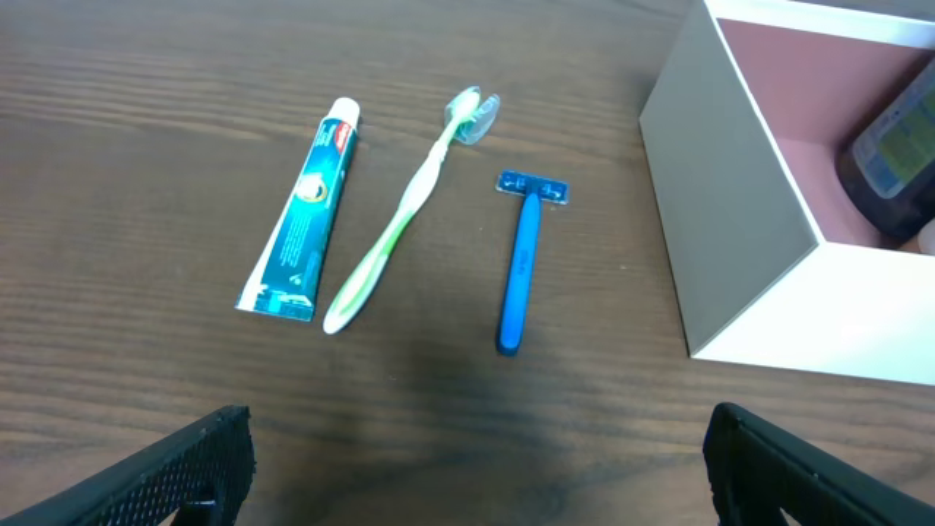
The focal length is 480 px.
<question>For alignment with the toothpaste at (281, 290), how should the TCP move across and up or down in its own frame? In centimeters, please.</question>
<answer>8.7 cm to the left, 3.5 cm down.</answer>
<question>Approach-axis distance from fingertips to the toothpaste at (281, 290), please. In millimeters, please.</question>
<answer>About 120 mm.</answer>
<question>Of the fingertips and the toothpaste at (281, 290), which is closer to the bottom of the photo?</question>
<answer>The fingertips.</answer>
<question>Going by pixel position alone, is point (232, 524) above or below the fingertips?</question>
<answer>Below.</answer>
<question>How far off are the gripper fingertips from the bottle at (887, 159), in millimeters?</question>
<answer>About 332 mm.</answer>
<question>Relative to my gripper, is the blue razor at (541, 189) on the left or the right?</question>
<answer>Right.</answer>
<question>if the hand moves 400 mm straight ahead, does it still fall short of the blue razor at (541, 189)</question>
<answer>No.</answer>
